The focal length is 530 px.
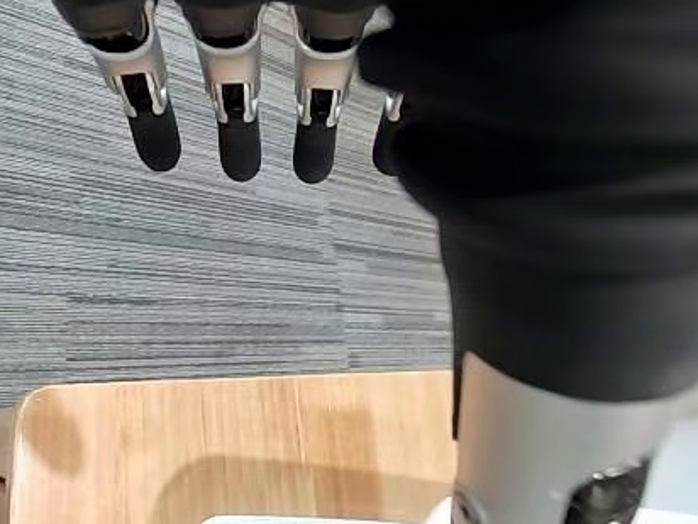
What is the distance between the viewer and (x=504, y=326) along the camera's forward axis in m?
0.07

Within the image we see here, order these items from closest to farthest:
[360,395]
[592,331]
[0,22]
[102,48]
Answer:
1. [592,331]
2. [102,48]
3. [360,395]
4. [0,22]

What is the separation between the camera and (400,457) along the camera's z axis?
44.2cm

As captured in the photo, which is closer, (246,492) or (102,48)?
(102,48)

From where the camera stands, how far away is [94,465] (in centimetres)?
27.9

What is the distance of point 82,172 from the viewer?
2.215 feet

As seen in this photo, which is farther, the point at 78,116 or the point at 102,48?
the point at 78,116

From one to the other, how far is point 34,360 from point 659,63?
2.225ft

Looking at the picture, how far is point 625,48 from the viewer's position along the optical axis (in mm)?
49

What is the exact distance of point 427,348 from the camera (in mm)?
1087

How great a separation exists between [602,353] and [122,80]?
13.3 cm

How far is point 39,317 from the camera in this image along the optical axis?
1.964 ft

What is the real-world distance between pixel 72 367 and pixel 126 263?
15.1 cm

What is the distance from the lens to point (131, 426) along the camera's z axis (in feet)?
0.97

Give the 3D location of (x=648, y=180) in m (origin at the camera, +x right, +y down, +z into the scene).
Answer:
(0.030, -0.008, 0.056)

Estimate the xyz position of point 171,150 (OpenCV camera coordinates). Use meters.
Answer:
(-0.059, -0.036, 0.169)

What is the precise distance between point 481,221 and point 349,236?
946 millimetres

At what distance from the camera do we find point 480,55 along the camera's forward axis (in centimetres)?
5.4

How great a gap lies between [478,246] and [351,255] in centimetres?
93.0

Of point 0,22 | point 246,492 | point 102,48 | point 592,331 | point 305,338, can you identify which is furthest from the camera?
point 305,338

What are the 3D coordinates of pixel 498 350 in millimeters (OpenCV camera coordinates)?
(20, 12, 75)

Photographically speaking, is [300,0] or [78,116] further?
[78,116]

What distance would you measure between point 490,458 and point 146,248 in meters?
0.70
